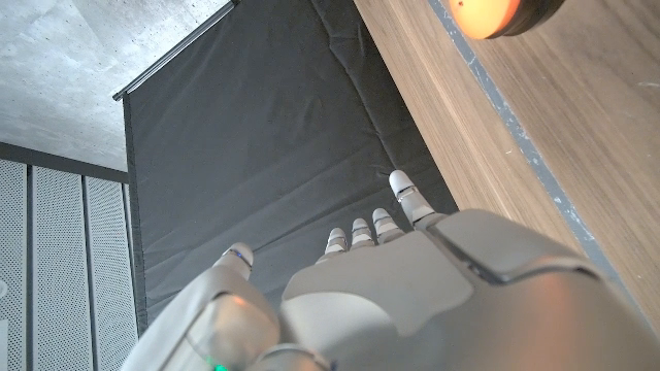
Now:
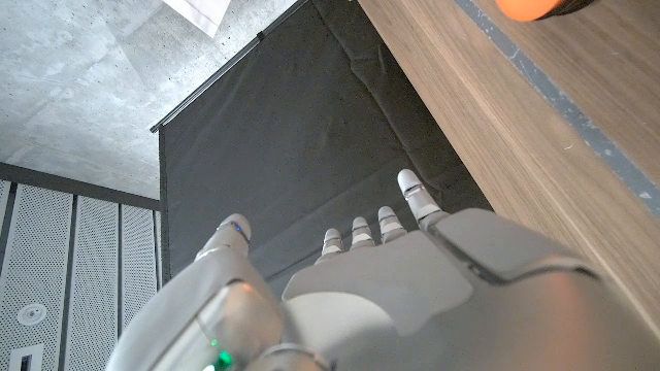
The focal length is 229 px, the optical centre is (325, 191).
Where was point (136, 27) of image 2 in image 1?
out of view
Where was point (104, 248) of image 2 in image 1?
[68, 224]
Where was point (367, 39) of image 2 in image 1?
[347, 17]
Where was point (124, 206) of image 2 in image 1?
[88, 178]
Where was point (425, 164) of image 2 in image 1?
[396, 151]
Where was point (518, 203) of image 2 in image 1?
[471, 194]
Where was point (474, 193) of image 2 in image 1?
[438, 180]
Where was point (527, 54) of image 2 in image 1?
[481, 62]
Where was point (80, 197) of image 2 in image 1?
[36, 167]
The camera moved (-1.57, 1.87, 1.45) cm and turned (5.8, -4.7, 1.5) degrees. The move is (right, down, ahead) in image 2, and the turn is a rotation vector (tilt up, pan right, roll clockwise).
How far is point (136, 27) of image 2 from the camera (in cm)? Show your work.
In image 1: out of view, so can't triangulate
Estimated depth: about 77.1 cm
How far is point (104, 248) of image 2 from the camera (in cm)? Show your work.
In image 1: (68, 224)
Lens distortion: small
Corrected for the turn = (68, 224) rotated by (-5.8, 4.7, -1.5) degrees = (104, 250)
Shift in y = 250 - 248 = 2 px, too small to triangulate
Estimated depth: about 113.7 cm
